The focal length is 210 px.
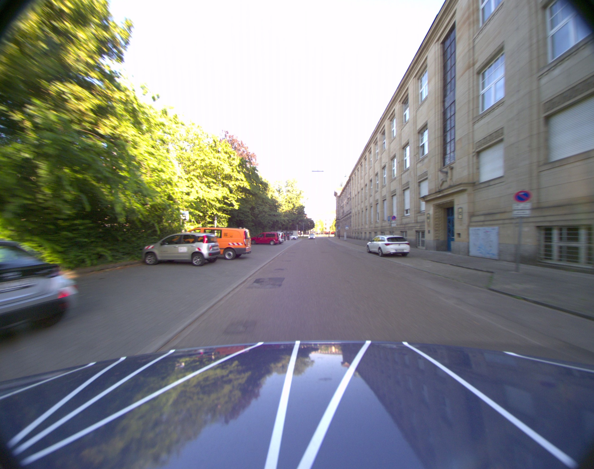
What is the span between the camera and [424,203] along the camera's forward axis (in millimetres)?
17178

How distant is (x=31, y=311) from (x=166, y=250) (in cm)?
727

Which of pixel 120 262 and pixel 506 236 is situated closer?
pixel 506 236

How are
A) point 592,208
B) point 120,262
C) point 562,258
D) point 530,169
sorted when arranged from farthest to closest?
point 120,262 → point 530,169 → point 562,258 → point 592,208

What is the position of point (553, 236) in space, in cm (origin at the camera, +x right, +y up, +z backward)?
(928, 1, -759)

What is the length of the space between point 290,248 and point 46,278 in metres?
21.7

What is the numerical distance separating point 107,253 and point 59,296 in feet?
26.3

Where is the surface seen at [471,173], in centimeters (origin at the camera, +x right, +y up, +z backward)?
(959, 354, -1155)

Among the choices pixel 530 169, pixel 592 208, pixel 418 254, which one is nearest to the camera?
pixel 592 208

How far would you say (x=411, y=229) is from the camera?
18.7 meters

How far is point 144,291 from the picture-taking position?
6035 millimetres

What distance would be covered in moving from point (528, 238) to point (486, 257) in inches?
89.3

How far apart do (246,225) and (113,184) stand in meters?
26.2

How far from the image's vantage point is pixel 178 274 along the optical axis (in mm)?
8477

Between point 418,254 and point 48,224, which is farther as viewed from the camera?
point 418,254

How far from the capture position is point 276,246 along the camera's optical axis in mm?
27425

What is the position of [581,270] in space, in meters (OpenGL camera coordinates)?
(9.23, -1.09, -6.81)

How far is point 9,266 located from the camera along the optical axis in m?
2.98

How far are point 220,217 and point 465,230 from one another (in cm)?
2076

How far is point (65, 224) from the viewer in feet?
24.7

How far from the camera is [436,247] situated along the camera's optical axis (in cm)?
1473

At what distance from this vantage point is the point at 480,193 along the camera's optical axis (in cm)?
1104
